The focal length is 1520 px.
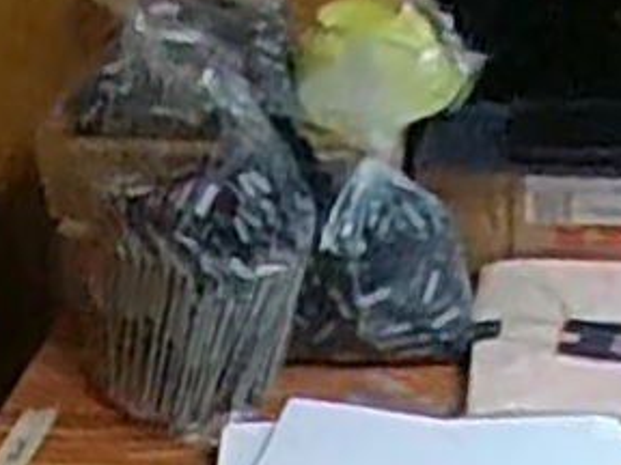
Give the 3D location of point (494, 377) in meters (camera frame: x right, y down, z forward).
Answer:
(0.128, 0.101, 1.048)

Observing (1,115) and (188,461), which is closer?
(188,461)

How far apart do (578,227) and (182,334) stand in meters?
0.342

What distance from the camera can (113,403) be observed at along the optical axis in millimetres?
1027

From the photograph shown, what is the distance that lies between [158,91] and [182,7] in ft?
0.390

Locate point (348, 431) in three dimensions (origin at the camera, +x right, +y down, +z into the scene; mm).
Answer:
(25, 133, 1005)

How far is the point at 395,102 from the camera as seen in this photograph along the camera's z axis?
1.131 m

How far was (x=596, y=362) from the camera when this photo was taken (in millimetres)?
1048

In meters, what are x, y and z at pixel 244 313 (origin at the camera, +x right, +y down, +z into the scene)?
(-0.044, 0.054, 1.003)

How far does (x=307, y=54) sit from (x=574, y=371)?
29.9 centimetres

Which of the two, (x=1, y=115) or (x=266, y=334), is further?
(x=1, y=115)

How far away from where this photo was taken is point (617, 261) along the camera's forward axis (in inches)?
45.82

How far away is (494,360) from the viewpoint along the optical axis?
3.462ft

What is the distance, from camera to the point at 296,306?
1.035 meters

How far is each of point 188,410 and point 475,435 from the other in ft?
0.631

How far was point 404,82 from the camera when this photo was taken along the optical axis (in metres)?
1.116

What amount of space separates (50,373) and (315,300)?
0.206 m

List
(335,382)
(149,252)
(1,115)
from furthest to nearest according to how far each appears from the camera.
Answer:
(1,115)
(335,382)
(149,252)

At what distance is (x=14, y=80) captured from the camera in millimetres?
1181

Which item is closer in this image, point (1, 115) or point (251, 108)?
point (251, 108)

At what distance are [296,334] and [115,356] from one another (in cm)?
12.9

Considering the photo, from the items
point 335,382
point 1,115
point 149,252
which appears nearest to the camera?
point 149,252

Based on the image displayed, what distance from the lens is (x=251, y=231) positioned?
101.5 cm
